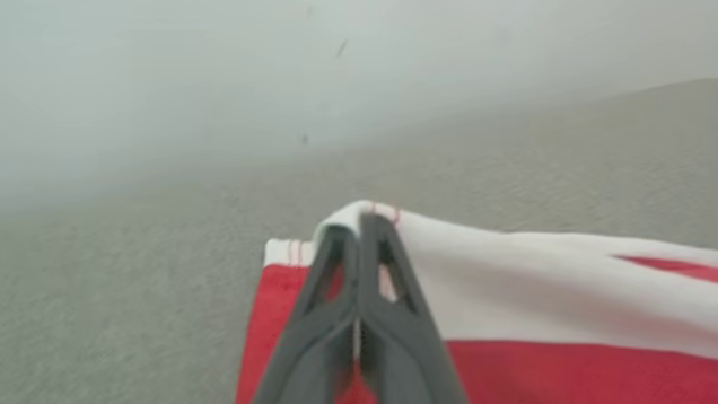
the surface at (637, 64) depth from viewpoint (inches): 25.6
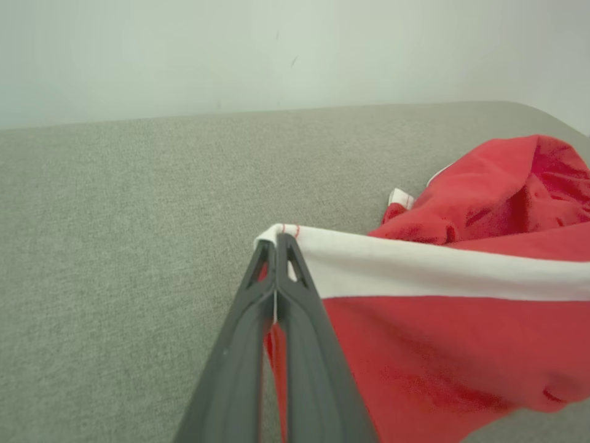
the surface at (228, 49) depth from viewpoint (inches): 15.7
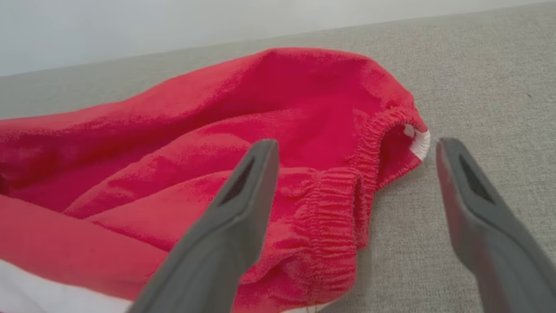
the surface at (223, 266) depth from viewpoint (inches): 3.2
